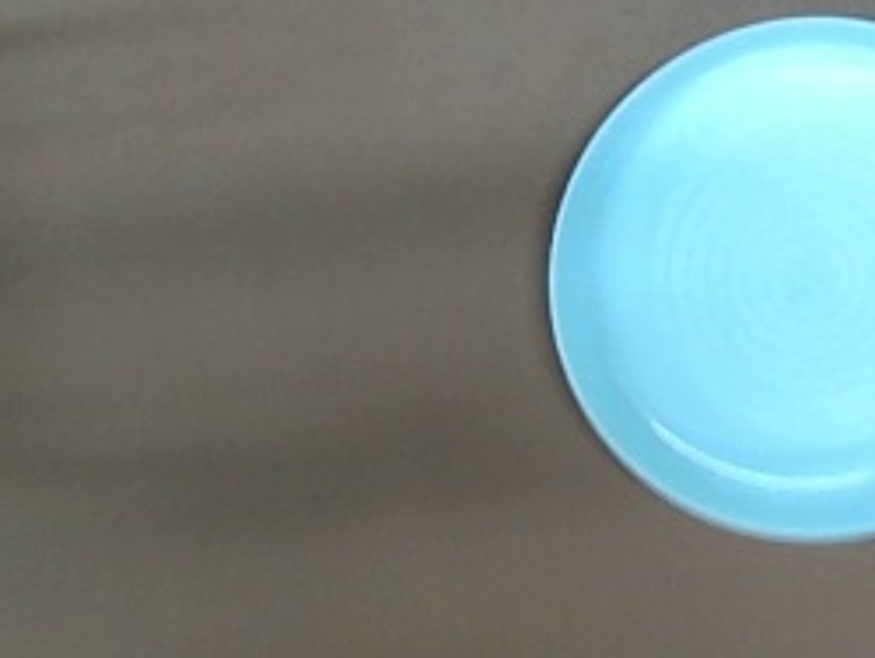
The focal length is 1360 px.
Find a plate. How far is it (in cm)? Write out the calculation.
Pixel: (820, 278)
Endpoints: (817, 19), (817, 540)
Size in the image = 540 - 19 = 521 px
True size ≈ 19.0 cm
Depth = focal length × true size / size in the image = 1360 × 19.0 / 521 = 49.6 cm
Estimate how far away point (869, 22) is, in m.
0.472
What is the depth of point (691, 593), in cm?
51.3
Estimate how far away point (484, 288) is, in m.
0.502
